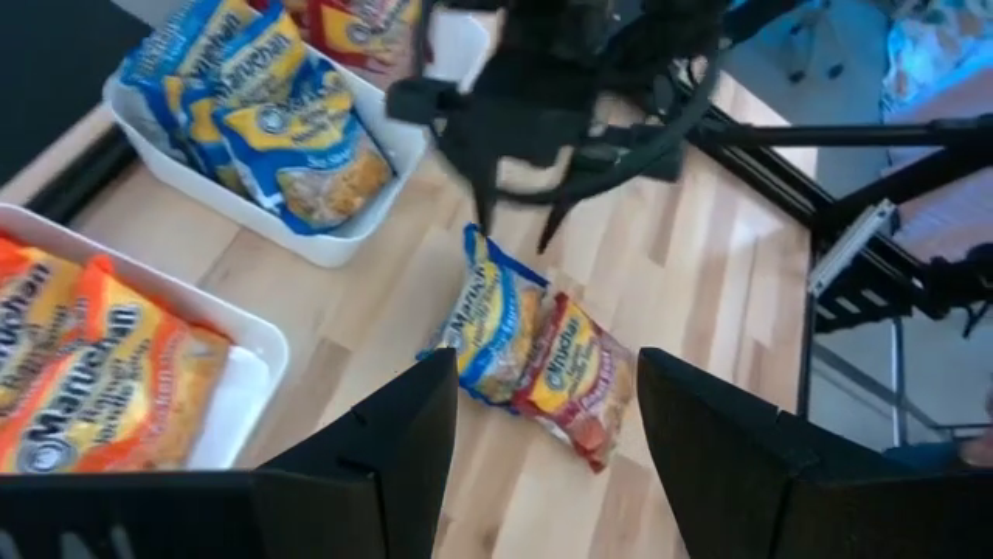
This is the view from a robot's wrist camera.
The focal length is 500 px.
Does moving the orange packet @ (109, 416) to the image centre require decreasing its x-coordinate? No
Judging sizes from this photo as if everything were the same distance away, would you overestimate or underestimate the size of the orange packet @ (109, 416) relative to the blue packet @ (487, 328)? Overestimate
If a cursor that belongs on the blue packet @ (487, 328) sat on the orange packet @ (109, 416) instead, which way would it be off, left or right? Left
